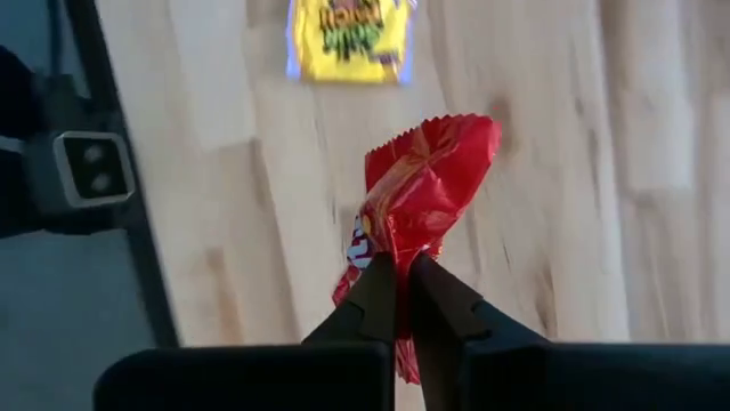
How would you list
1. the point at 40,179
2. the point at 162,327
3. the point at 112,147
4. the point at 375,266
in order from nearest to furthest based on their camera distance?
the point at 375,266
the point at 40,179
the point at 112,147
the point at 162,327

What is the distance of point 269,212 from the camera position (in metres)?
0.256

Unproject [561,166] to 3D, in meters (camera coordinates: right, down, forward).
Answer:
(0.119, -0.025, 0.231)

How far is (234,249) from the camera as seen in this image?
0.262m

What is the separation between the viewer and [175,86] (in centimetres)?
25.0

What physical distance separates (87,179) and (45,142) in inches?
1.10

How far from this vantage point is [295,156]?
0.814 ft

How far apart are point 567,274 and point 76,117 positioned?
1.071 ft

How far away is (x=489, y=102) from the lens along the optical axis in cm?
23.1

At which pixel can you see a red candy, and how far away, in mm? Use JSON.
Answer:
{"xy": [424, 182], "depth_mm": 97}

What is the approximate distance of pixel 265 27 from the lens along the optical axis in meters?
0.238

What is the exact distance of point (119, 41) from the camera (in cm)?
25.0

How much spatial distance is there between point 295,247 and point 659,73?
0.825 ft

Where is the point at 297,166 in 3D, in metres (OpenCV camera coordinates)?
(-0.050, -0.027, 0.249)

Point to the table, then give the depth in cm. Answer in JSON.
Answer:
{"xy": [548, 136], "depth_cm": 23.0}

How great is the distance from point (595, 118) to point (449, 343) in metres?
0.217

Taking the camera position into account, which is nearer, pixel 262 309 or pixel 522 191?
pixel 522 191

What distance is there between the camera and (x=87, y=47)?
246 mm

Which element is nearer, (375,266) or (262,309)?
(375,266)
